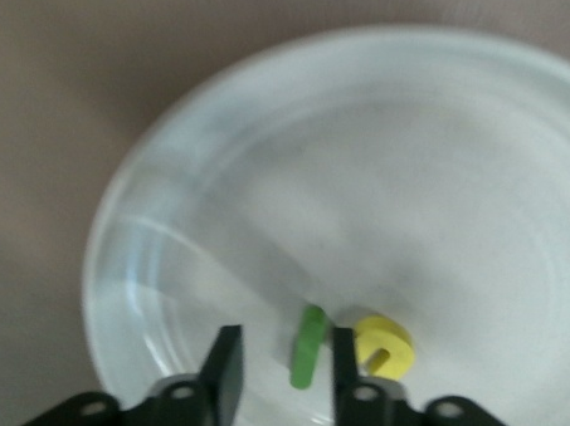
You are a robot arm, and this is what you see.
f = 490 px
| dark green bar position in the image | (x=310, y=346) |
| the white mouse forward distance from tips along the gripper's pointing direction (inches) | not found |
